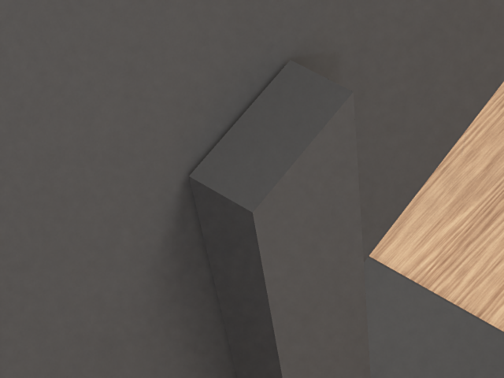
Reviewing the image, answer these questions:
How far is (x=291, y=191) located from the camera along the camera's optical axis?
1.456 ft

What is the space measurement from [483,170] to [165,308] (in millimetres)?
333

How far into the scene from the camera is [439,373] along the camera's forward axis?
0.685 metres

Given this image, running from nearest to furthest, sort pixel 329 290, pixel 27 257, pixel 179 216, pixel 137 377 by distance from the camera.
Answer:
pixel 27 257 < pixel 179 216 < pixel 137 377 < pixel 329 290

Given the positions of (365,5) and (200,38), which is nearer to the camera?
(200,38)

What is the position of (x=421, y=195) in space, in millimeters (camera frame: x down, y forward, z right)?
(4, 756, 92)

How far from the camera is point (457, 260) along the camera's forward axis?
73.1 centimetres

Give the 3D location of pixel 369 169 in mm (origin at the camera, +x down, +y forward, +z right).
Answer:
(-8, 574, 49)

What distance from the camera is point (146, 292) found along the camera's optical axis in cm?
45.3

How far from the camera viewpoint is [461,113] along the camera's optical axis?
0.641 m

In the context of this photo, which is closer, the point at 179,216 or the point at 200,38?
the point at 200,38

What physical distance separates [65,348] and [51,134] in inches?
3.49

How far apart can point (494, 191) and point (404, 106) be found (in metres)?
0.195

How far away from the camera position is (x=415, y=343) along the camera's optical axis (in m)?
0.695

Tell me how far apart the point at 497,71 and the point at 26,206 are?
1.123ft

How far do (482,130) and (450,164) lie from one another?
30 millimetres

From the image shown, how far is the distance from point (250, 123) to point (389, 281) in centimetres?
28.9

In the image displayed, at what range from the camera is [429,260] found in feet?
2.404

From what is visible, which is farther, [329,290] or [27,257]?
[329,290]

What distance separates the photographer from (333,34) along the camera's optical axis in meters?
0.480

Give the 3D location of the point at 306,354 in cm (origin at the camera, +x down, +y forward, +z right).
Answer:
(6.4, 53.2, 2.1)

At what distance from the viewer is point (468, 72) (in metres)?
0.622

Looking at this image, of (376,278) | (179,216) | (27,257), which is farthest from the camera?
(376,278)
